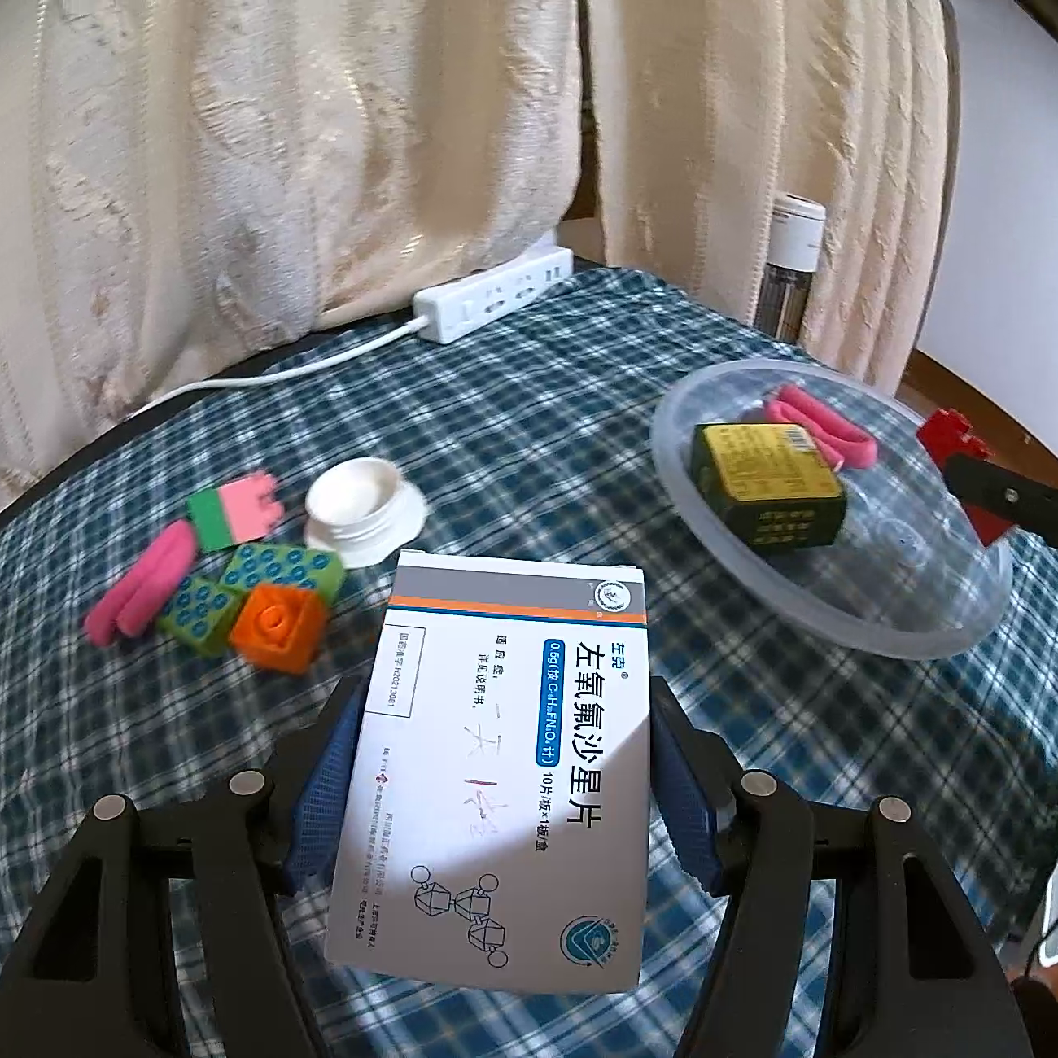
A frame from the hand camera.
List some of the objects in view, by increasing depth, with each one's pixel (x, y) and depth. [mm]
orange toy block: [279, 627]; 189 mm
pink toy block: [128, 608]; 191 mm
yellow green box: [771, 485]; 200 mm
clear plastic bowl: [907, 574]; 203 mm
green toy block: [202, 614]; 203 mm
green toy block: [253, 564]; 221 mm
green toy block: [208, 518]; 225 mm
pink toy block: [251, 511]; 230 mm
white plastic cup: [357, 500]; 244 mm
white power strip: [457, 308]; 376 mm
bottle with white lid: [797, 224]; 446 mm

